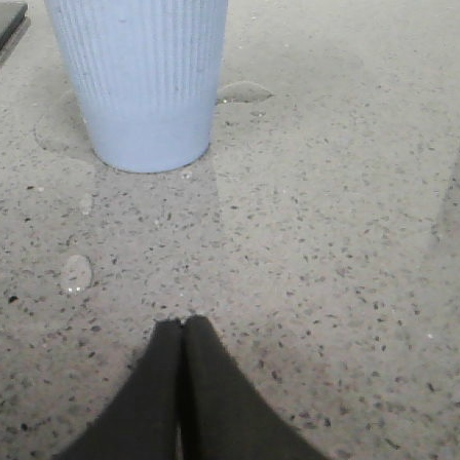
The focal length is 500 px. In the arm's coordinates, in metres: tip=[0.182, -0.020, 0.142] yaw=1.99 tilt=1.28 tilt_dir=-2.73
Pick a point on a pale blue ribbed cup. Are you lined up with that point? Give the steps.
Pale blue ribbed cup: pixel (144, 76)
Where the gripper would land, going straight down: (192, 439)
Error right in the picture ~ -0.016 m
Error up in the picture ~ 0.108 m
Picture right, in the arm's axes = (cos(yaw), sin(yaw)) = (cos(1.99), sin(1.99)) = (-0.407, 0.913)
Picture up, in the arm's axes = (-sin(yaw), cos(yaw)) = (-0.913, -0.407)
Move = error right * picture right + error up * picture up = -0.016 * (-0.407, 0.913) + 0.108 * (-0.913, -0.407) = (-0.092, -0.059) m
Goal = tip + move = (0.182, -0.020) + (-0.092, -0.059) = (0.090, -0.079) m
Length of the move = sqrt((-0.092)**2 + (-0.059)**2) = 0.109 m
Lined up (within 0.02 m)? 0.109 >= 0.02, so no
